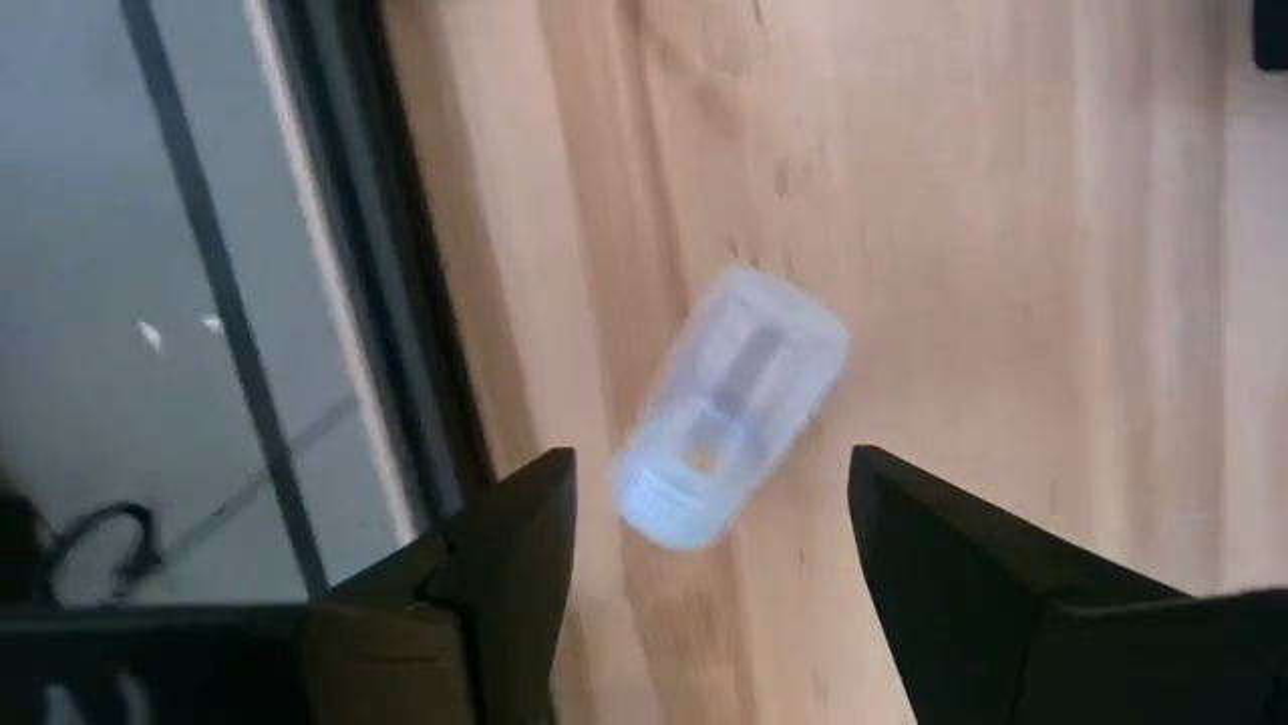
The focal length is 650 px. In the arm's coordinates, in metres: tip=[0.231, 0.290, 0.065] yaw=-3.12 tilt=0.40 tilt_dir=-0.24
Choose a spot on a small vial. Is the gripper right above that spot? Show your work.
Small vial: at (761, 349)
Going straight down, the gripper lands at: (784, 387)
Gap right in the image ≈ -0.006 m
Gap up in the image ≈ 0.009 m
Image right, in the arm's axes = (cos(yaw), sin(yaw)) = (cos(-3.12), sin(-3.12)) = (-1.000, -0.022)
Image up, in the arm's axes = (-sin(yaw), cos(yaw)) = (0.022, -1.000)
Move = gap right · image right + gap up · image up = -0.006 · (-1.000, -0.022) + 0.009 · (0.022, -1.000) = (0.006, -0.009) m
Target = tip + move = (0.231, 0.290) + (0.006, -0.009) = (0.237, 0.281) m
Length of the move = √(0.006² + (-0.009)²) = 0.011 m
Lined up (within 0.02 m)? 0.011 < 0.02, so yes
